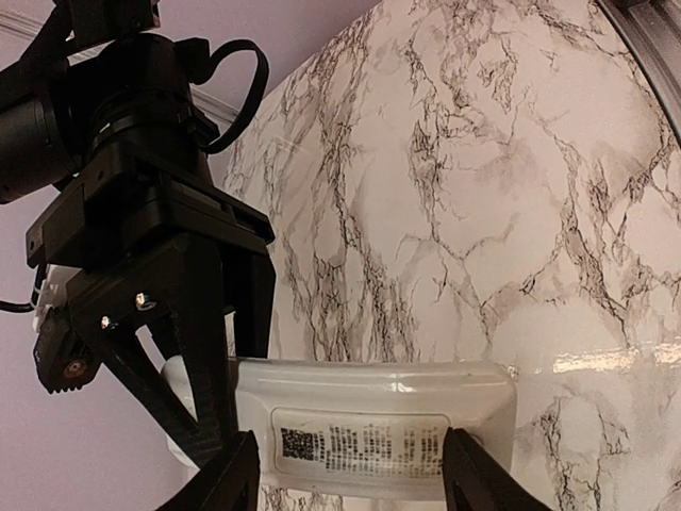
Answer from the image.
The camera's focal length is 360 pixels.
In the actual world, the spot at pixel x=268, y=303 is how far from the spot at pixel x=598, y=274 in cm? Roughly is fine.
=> 19cm
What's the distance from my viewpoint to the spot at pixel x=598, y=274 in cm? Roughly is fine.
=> 18cm
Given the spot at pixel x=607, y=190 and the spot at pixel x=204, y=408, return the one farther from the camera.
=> the spot at pixel x=607, y=190
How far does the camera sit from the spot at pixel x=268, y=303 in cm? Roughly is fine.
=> 15cm
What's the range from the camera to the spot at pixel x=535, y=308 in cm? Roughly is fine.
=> 21cm
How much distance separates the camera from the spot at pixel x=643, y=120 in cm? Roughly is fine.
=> 17cm
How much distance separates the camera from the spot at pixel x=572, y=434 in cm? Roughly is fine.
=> 17cm
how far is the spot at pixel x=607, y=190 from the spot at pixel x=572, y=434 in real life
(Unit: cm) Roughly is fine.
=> 16cm
